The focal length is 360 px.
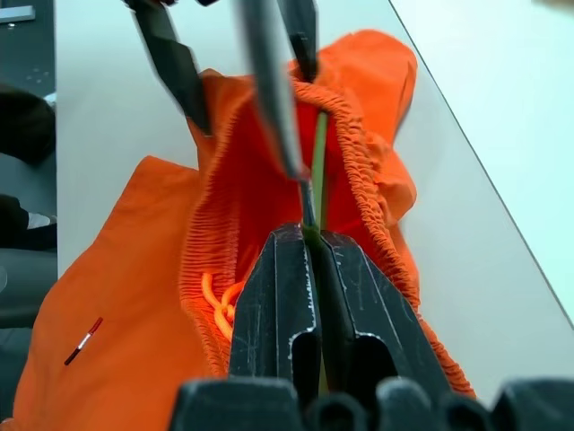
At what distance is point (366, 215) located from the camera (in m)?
0.121

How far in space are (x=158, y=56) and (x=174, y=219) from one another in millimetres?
127

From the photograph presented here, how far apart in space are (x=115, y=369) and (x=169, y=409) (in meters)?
0.044

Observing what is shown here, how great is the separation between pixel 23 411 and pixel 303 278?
26.1 centimetres

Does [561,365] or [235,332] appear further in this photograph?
[561,365]

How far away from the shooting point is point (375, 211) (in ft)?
0.394

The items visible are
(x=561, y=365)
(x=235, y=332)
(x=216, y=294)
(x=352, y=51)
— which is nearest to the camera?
(x=235, y=332)

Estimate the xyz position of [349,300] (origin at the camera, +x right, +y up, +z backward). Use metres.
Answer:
(0.012, -0.016, -0.064)

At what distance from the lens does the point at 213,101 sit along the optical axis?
17.5 centimetres

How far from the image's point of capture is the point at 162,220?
0.270m

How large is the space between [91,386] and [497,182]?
0.355m

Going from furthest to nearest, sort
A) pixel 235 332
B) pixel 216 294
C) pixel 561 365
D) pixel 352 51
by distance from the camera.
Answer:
pixel 352 51 → pixel 561 365 → pixel 216 294 → pixel 235 332

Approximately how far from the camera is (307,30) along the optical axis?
0.562ft

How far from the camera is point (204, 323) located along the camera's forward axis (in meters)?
0.146

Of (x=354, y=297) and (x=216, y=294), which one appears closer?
(x=354, y=297)

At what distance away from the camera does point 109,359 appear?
8.98 inches

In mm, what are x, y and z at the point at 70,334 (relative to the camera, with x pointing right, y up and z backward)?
(-144, -84, -237)

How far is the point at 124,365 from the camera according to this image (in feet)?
0.741

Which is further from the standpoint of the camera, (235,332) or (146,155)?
(146,155)

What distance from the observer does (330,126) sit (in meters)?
0.126

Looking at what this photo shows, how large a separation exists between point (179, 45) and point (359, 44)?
21.7 centimetres

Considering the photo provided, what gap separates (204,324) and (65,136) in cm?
26.0

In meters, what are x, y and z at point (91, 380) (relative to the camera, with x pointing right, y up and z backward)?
(-0.123, -0.109, -0.224)
